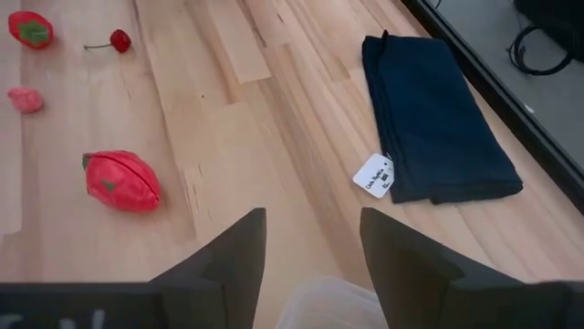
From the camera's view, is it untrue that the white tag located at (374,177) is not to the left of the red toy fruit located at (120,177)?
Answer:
no
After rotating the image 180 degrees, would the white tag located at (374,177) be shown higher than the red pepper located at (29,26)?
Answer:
yes
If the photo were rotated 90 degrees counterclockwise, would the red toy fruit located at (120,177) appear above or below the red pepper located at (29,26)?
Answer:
above
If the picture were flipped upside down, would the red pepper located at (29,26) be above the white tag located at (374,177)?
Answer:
no
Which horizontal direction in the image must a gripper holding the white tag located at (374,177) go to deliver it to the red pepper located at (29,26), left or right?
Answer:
left
